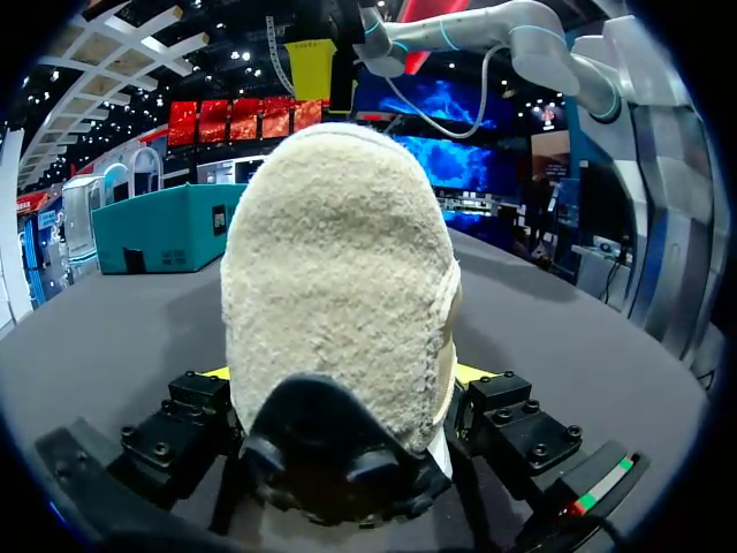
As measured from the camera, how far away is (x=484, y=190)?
8.729ft

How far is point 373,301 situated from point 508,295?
0.888 ft

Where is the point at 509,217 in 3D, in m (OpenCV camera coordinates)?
(1.997, -0.790, 2.777)

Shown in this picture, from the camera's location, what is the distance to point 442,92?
7.321 ft

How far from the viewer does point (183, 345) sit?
0.158 metres

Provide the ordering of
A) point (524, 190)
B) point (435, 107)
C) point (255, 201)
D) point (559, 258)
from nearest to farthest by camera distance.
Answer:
point (255, 201) < point (559, 258) < point (435, 107) < point (524, 190)

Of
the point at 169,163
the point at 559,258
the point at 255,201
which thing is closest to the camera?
the point at 255,201

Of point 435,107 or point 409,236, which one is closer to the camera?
point 409,236

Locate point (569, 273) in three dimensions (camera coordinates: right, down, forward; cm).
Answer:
(204.1, -2.3, 173.9)

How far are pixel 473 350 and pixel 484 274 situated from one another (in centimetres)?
20.3

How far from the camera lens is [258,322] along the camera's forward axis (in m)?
0.058

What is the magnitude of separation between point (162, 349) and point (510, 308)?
0.339 meters

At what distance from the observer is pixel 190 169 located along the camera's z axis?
402.0 cm

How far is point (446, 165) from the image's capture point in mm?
2475

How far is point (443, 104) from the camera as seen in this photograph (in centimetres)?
228.7

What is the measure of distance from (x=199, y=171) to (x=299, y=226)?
5.860 meters

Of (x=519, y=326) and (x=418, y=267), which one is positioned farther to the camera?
(x=519, y=326)

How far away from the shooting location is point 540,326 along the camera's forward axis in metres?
0.188

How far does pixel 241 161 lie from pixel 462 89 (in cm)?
438.1

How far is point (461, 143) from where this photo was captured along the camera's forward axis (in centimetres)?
244.5

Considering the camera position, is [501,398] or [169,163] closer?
[501,398]

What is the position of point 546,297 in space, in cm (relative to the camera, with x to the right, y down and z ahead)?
(24.2, 2.9, 25.0)

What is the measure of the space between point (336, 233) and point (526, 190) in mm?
3977
